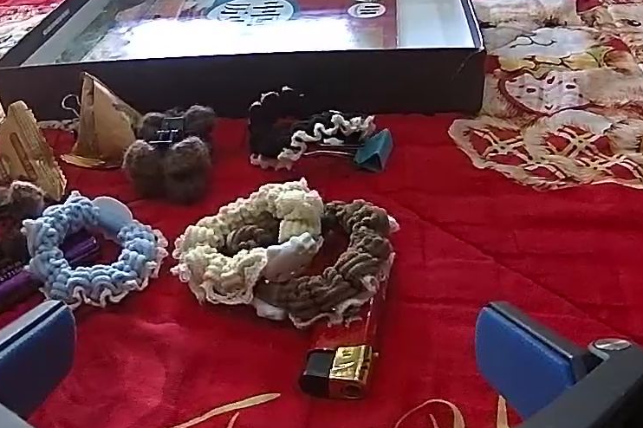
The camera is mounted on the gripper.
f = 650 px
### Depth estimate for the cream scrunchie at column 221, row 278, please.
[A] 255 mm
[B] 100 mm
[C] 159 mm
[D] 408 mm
A

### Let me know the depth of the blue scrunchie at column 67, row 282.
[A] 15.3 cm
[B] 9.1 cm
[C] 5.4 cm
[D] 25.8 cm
D

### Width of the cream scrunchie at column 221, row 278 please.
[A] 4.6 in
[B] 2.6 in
B

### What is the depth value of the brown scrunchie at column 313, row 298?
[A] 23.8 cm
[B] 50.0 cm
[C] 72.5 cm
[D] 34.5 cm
A

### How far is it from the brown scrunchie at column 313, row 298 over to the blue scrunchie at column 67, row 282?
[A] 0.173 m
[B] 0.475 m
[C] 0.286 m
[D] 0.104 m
D

